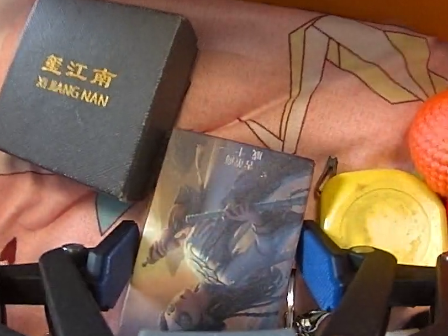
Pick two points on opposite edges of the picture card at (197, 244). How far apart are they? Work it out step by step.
Physical span ≈ 4.9 cm
Endpoints: (142, 233), (294, 264)
Span in pixels = √((294 - 142)² + (264 - 233)²) = 155 px
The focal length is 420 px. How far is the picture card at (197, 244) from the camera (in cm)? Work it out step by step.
Distance = focal length · physical span / span in pixels = 420 · 4.9 / 155 = 13.3 cm
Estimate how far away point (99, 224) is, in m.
0.18
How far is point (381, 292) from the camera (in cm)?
7.4
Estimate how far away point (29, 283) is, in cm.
8.3
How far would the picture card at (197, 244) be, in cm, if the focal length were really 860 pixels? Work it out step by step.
Distance = focal length · physical span / span in pixels = 860 · 4.9 / 155 = 27.2 cm
